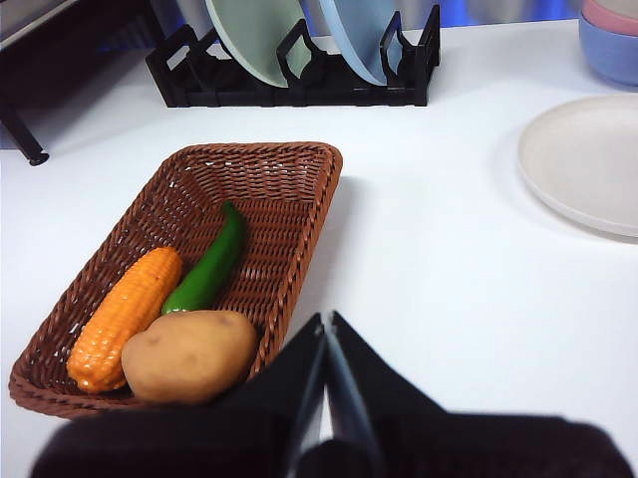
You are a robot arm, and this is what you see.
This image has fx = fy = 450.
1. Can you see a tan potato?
yep
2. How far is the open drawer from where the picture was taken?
I don't see the open drawer anywhere in the frame.
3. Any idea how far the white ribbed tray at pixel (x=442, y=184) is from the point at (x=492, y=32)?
I can't find the white ribbed tray in this picture.
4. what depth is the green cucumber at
approx. 38.0cm
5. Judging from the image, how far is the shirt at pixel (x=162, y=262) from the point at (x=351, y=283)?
No shirt in view, so I can't say.
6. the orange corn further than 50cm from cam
nope
